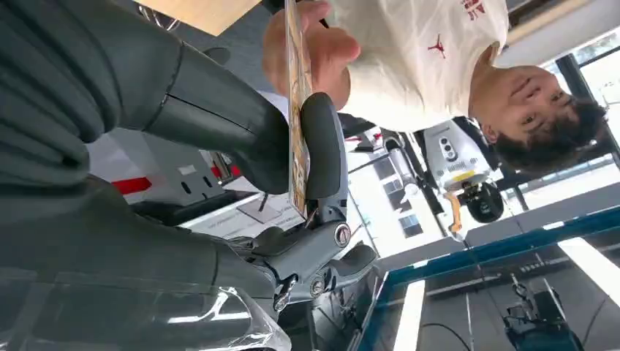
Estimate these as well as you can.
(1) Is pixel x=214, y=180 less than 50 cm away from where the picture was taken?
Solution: nope
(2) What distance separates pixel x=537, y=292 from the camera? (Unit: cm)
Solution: 165.7
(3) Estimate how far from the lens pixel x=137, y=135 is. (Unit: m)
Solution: 1.063
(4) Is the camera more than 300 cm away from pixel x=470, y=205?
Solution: nope
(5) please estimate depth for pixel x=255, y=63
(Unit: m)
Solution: 2.591
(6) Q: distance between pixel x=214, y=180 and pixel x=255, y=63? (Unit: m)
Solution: 1.694
